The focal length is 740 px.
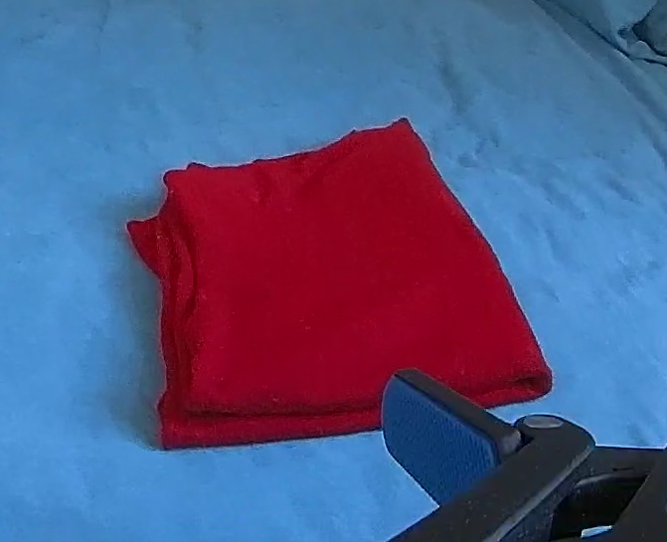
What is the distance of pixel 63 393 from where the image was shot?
0.38 meters

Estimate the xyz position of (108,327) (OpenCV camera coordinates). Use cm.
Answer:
(-13.5, 3.6, 42.8)

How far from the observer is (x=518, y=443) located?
0.333ft

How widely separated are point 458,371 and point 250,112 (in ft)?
1.21

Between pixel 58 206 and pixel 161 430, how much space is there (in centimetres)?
24.8

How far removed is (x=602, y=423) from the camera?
0.37 meters

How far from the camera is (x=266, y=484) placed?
0.35 metres

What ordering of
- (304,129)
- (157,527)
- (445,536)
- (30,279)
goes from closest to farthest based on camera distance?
(445,536), (157,527), (30,279), (304,129)

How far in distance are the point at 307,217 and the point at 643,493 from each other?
1.315ft

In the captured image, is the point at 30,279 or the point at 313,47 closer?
the point at 30,279

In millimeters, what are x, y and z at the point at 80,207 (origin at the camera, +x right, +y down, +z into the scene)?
(-193, -48, 533)

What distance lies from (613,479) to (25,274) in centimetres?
44.4

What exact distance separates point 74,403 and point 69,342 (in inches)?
2.01

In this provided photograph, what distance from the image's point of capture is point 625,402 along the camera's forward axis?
387 millimetres

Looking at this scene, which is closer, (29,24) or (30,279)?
(30,279)

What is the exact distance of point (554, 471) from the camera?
9.0cm

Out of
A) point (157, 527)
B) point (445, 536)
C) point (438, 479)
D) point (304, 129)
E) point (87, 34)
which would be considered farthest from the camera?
point (87, 34)

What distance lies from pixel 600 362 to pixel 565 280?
0.260 feet

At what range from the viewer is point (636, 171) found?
0.60m

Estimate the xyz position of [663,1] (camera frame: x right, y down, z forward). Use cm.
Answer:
(40.7, -29.6, 76.0)

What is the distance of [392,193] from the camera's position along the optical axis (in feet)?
1.61

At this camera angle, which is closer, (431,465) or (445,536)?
(445,536)

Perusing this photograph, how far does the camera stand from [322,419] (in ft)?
1.21
